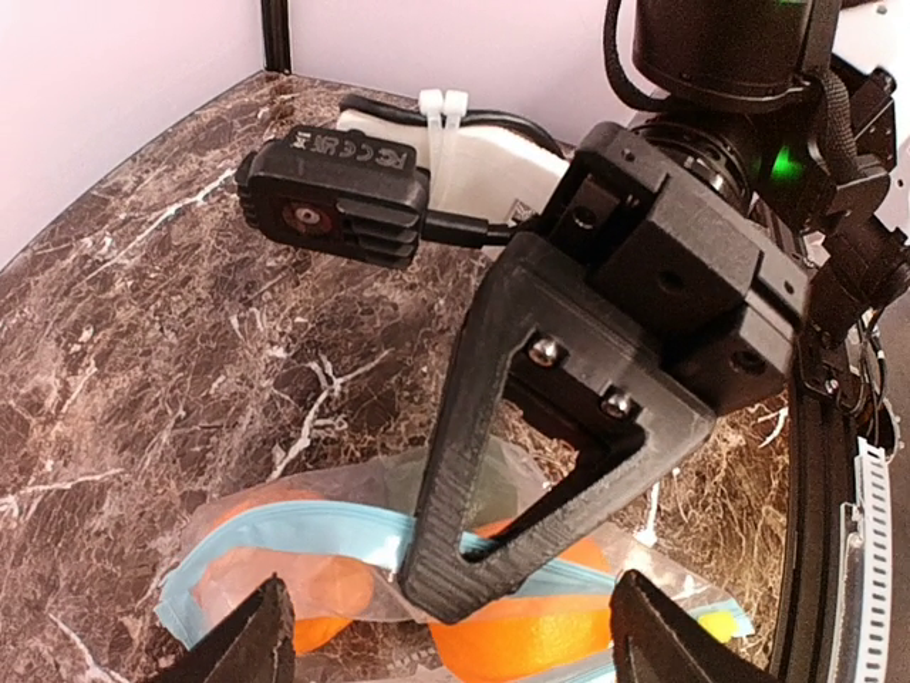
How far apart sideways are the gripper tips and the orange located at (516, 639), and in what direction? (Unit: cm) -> right: 1.9 cm
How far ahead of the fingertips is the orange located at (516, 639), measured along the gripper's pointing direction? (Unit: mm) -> 14 mm
